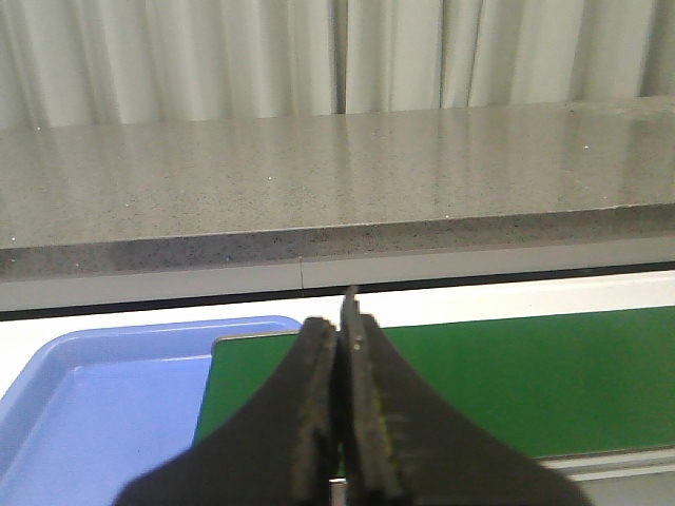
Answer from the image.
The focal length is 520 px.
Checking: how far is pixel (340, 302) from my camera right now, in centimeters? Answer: 62.5cm
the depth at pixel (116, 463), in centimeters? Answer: 42.0cm
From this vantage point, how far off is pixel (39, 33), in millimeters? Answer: 1065mm
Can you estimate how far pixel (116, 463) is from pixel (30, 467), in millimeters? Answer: 71mm
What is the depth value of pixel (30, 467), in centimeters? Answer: 42.0cm
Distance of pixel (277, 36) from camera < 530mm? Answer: nope
